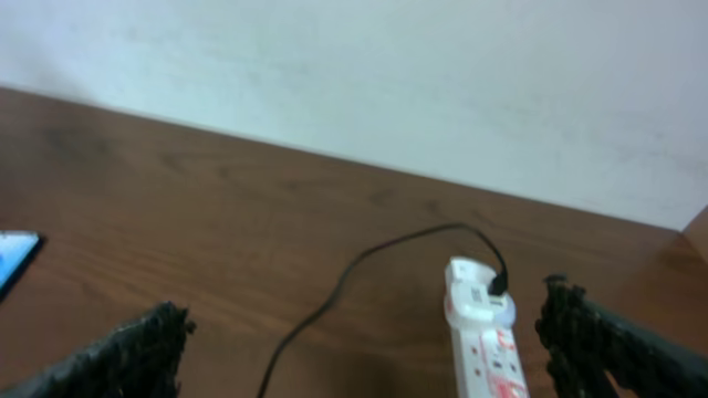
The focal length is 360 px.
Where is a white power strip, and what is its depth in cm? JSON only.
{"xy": [480, 314], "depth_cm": 36.5}
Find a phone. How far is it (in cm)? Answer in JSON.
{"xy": [20, 242], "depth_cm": 39.4}
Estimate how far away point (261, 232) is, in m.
0.477
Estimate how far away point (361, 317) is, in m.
0.404
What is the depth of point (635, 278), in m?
0.522
